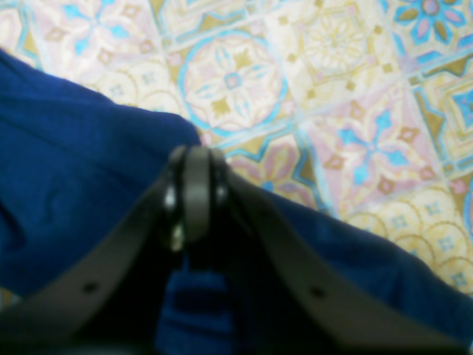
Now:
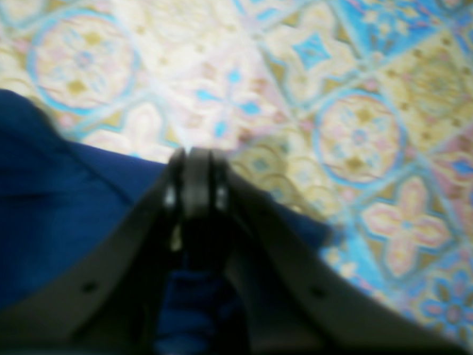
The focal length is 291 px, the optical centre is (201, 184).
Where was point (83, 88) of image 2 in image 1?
[227, 109]
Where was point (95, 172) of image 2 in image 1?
hidden
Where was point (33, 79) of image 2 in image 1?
[182, 94]
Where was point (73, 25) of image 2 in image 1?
[226, 45]
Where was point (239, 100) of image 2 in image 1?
[386, 147]
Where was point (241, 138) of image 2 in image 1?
[382, 189]
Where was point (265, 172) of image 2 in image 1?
[403, 231]
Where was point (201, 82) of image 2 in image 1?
[347, 121]
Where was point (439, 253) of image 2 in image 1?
out of view
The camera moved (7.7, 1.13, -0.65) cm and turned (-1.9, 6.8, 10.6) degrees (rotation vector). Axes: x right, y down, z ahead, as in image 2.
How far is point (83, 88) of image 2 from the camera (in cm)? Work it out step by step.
Match in image 1: (227, 109)
Lens distortion: small
Without the rotation = (227, 109) rotated by (1.9, -6.8, -10.6) degrees = (177, 98)
Shift in x = 177 - 83 = 94 px
Pixels from centre = 177 - 201 = -24 px
Depth = (focal length * move right - pixels from centre * move ahead) / shift = (291 * 7.7 - (-24) * (-0.65)) / 94 = (2240.7 - 15.6) / 94 = 2225.1 / 94 = 23.7 cm
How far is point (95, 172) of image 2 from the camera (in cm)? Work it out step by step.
Match in image 1: hidden, so can't triangulate
Estimated depth ~ 22.7 cm
